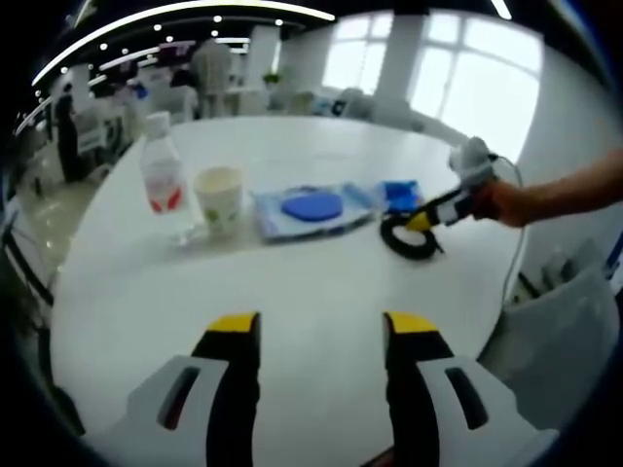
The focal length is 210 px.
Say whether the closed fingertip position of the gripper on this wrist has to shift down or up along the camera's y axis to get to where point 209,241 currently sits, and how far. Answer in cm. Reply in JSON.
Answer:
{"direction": "up", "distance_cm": 3.3}

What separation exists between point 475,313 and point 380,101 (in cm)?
155.2

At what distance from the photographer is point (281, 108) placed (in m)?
2.12

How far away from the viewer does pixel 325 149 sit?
2.014 feet

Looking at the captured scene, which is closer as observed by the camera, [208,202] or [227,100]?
[208,202]

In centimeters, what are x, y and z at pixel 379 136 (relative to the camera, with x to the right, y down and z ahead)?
(30.6, -47.4, 96.0)

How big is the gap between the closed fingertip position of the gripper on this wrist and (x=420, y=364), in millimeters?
77

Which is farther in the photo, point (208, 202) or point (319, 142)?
point (319, 142)

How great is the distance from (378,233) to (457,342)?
210mm

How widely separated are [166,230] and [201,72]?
245.5 cm

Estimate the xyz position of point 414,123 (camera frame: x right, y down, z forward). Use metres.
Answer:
(1.258, -1.408, 2.287)

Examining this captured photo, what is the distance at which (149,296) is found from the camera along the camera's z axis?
167 mm

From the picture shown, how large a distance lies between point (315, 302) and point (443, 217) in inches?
8.81

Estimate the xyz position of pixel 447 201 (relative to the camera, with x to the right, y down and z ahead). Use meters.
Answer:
(0.202, -0.043, 0.281)

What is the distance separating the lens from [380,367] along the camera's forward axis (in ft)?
0.54

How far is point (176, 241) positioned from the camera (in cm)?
23.6

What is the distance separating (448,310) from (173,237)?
1.274ft

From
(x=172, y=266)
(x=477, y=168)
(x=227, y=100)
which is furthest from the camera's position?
(x=227, y=100)

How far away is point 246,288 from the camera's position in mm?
212

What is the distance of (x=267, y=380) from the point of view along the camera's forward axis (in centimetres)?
14.1

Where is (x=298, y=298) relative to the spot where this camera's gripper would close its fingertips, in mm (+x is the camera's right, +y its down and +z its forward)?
(-20, 25, 91)

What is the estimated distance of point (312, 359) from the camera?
165 mm

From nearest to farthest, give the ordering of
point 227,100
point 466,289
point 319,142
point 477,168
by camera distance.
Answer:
point 477,168 → point 466,289 → point 319,142 → point 227,100

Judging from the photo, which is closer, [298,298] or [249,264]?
[298,298]

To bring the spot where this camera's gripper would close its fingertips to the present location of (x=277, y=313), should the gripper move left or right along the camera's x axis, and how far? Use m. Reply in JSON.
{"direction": "left", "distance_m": 0.040}

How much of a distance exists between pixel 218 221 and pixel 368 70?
12.264 ft

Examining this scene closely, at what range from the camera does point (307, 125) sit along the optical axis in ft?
2.82
